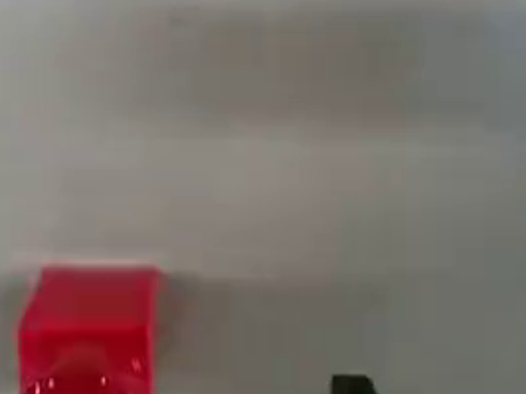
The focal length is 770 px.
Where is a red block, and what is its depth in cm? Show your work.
Location: (86, 325)
Edge pixels: (20, 369), (150, 376)
Apparent span = sqrt((150 - 20)**2 + (376 - 369)**2) = 130 px
True span ~ 2.9 cm
Distance from the camera = focal length * true span / apparent span = 770 * 2.9 / 130 = 17.2 cm
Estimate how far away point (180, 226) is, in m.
0.197
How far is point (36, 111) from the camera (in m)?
0.191
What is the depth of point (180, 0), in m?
0.187
